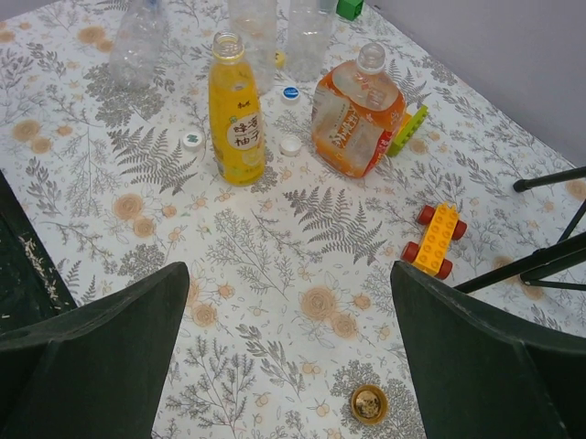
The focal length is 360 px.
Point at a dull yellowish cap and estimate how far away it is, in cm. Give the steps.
Pixel: (369, 402)
Opposite edges: (351, 405), (387, 405)
Size in pixels = 387 − 351 = 36 px
Physical size ≈ 4.1 cm
Distance = focal length × physical size / size in pixels = 360 × 4.1 / 36 = 41.0 cm
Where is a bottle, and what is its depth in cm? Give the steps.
Pixel: (236, 123)
Opposite edges: (208, 111), (259, 105)
Size in pixels = √((259 − 208)² + (111 − 105)²) = 51 px
Physical size ≈ 5.7 cm
Distance = focal length × physical size / size in pixels = 360 × 5.7 / 51 = 40.2 cm
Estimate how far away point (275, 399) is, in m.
0.404
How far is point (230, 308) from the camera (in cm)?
44.4
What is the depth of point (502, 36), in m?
0.563
